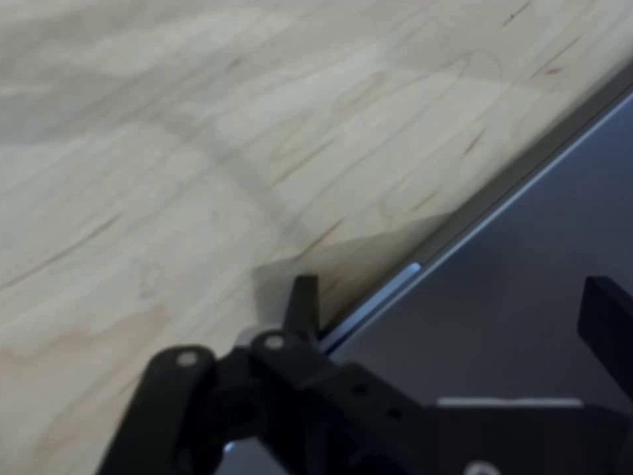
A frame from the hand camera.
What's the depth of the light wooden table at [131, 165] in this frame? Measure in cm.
Close to 13cm.
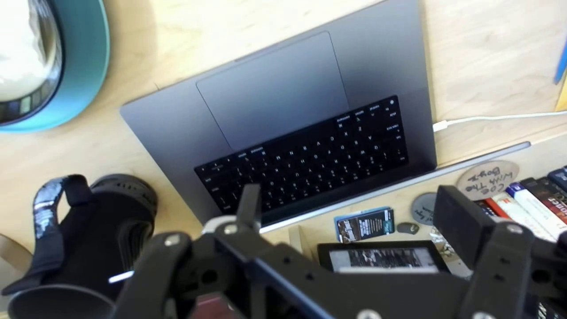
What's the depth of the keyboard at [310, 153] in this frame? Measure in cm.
Close to 44cm.
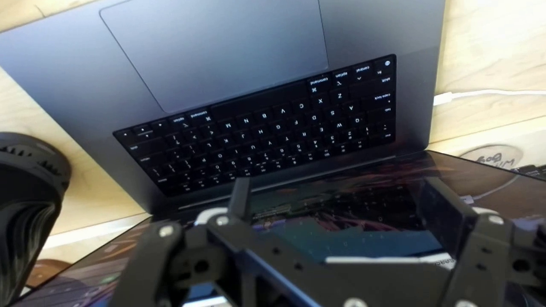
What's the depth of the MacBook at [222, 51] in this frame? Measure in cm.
Close to 27cm.
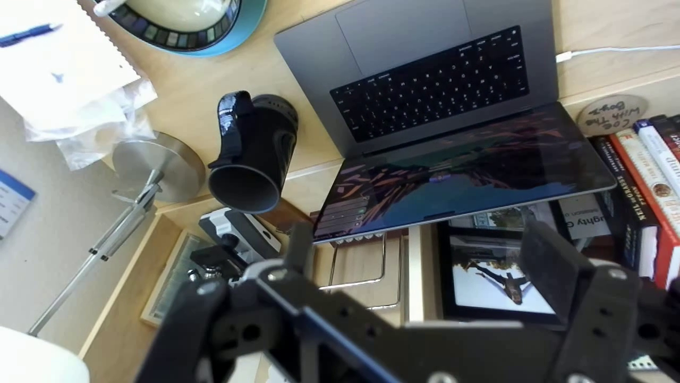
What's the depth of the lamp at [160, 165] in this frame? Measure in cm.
Close to 72cm.
